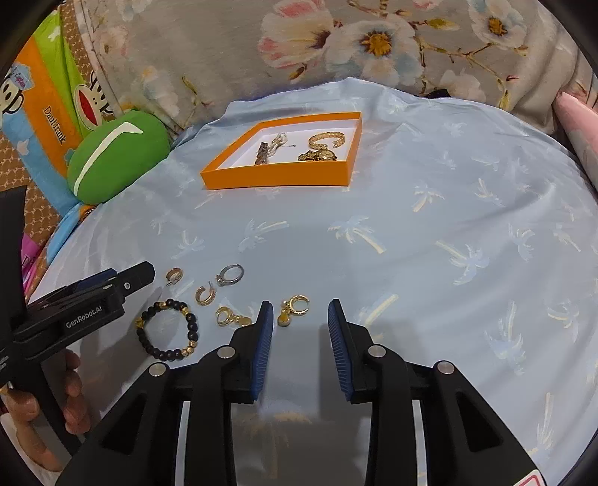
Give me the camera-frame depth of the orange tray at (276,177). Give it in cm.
26.6 centimeters or so.

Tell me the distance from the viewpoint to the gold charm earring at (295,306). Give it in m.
Roughly 0.156 meters from the viewpoint.

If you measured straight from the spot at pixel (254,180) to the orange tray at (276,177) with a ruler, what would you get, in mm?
Roughly 32 millimeters.

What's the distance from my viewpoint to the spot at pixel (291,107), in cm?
The depth is 40.8 centimeters.

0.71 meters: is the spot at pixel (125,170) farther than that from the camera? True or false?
false

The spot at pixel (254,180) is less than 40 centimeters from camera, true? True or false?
true

